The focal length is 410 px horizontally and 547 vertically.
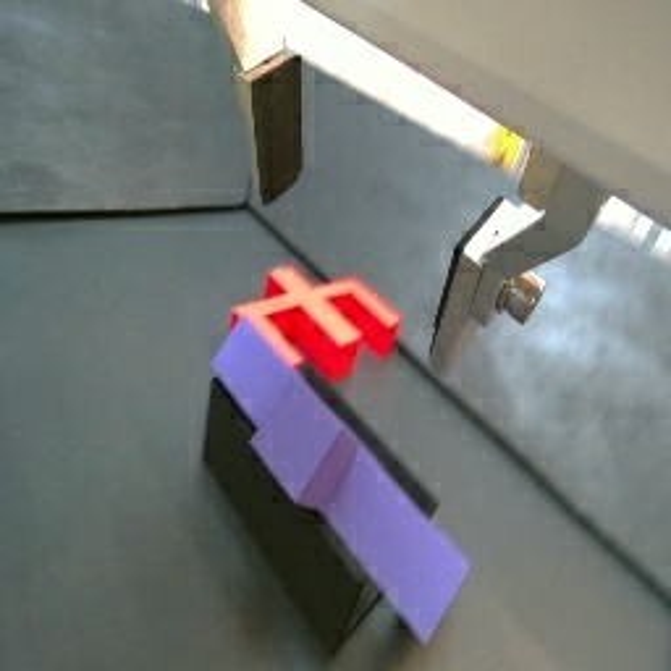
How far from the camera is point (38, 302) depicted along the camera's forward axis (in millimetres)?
314

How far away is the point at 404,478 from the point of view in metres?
0.254

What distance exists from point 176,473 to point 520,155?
1.516ft

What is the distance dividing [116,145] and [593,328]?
502 mm

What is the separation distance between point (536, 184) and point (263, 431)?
13.0 cm

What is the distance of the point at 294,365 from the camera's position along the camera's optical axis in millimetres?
308

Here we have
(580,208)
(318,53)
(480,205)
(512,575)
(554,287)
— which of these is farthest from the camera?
(318,53)

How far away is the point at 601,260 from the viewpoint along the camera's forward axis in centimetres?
39.1

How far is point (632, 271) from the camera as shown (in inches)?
14.95

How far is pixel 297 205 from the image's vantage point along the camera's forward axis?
20.99 inches

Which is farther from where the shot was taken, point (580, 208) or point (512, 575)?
point (512, 575)

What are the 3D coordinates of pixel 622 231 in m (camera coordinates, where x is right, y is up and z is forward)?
(0.287, 0.078, 0.395)

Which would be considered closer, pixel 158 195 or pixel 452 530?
pixel 452 530

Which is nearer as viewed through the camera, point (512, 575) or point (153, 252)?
point (512, 575)

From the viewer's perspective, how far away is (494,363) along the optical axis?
0.391 metres

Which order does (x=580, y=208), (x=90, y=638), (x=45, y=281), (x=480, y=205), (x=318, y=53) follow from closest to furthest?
(x=580, y=208) < (x=90, y=638) < (x=45, y=281) < (x=480, y=205) < (x=318, y=53)

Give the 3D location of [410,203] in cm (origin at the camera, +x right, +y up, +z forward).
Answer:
(9.7, 11.9, 48.1)

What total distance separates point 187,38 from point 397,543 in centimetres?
52.8

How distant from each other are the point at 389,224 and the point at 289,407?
0.336 meters

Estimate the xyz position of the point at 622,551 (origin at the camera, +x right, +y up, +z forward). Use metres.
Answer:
(0.228, -0.124, 0.315)

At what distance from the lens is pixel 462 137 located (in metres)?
0.533

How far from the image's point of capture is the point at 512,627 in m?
0.246

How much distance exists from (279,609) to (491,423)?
0.797 feet
